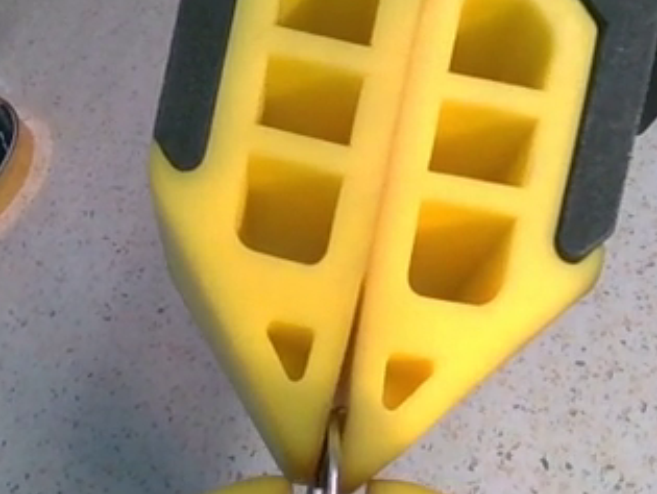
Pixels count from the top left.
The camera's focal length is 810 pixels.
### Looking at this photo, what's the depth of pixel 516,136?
3.5 inches.

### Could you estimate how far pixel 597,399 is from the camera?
13.3 inches.

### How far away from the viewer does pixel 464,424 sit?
13.7 inches.

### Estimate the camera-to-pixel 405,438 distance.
3.4 inches.

